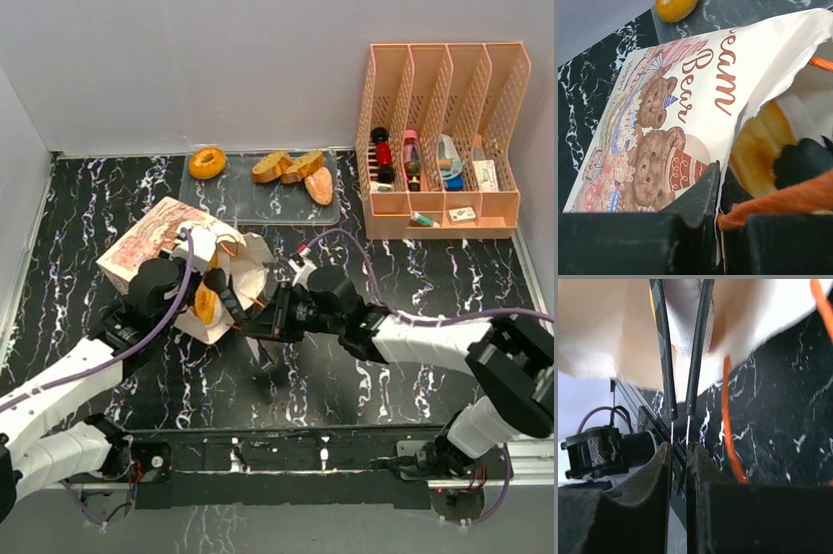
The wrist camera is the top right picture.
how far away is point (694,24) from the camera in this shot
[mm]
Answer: 438 millimeters or so.
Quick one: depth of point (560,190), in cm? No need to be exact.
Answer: Estimated at 44 centimeters.
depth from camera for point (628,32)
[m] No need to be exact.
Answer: 0.51 meters.
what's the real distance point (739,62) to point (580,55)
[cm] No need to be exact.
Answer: About 50 centimeters apart.
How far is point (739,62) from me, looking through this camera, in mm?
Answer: It's roughly 159 millimeters from the lens.
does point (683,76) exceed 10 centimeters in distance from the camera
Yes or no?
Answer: yes
